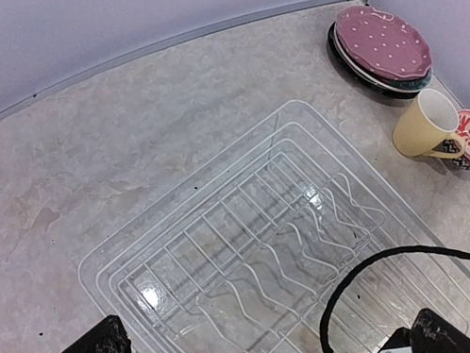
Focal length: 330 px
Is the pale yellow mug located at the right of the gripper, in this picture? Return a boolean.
true
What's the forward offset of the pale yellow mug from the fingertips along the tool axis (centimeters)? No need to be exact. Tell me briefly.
Approx. 36 cm.
